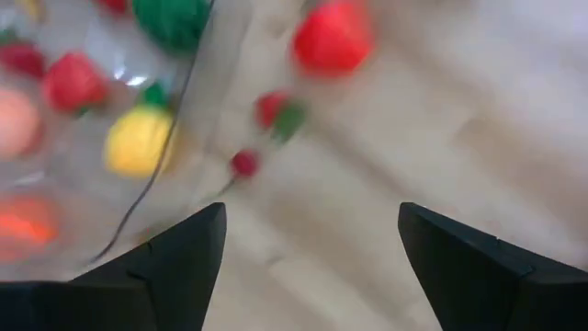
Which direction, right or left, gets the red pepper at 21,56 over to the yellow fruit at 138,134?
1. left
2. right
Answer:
2. right
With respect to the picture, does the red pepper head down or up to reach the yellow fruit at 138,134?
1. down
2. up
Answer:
1. down
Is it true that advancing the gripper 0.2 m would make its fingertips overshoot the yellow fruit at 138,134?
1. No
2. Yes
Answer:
2. Yes
